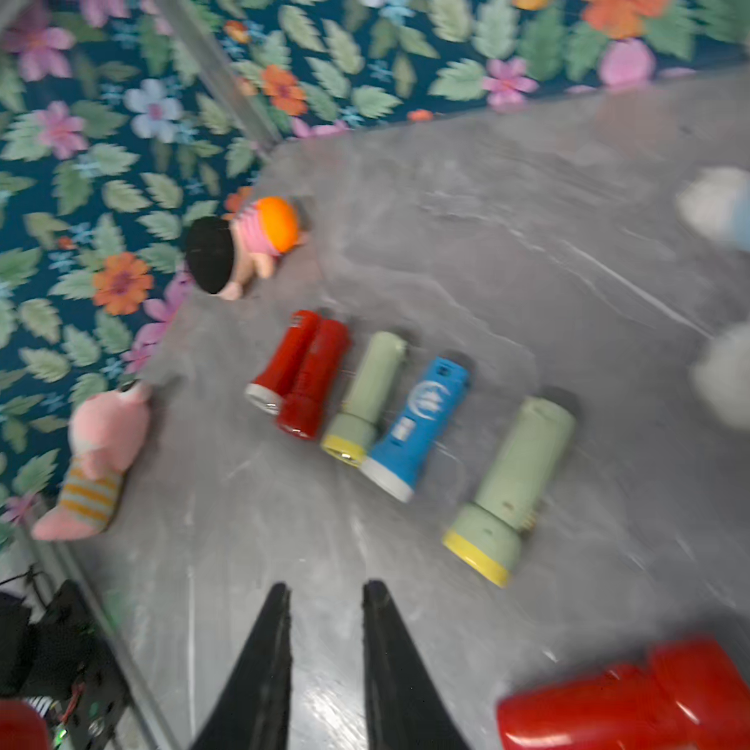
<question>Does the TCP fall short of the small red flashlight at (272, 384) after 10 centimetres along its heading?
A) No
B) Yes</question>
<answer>B)</answer>
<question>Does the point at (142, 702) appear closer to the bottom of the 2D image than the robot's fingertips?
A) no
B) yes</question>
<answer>B)</answer>
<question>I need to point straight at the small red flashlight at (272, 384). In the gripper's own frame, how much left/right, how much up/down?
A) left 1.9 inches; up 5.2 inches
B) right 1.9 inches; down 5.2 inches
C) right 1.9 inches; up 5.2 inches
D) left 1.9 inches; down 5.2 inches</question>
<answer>D)</answer>
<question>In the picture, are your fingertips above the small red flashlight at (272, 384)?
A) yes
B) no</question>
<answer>B)</answer>
